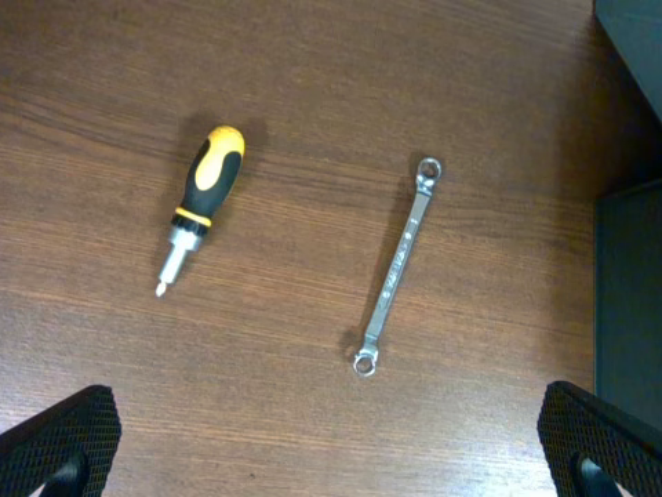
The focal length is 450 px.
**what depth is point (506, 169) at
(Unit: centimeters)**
about 35.4 cm

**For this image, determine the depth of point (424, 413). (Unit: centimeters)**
about 32.3 cm

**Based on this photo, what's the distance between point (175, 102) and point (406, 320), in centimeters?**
about 22.8 cm

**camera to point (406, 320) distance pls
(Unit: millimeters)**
about 328 mm

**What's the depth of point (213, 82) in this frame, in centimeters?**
about 32.5 cm

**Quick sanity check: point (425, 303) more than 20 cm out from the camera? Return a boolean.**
true

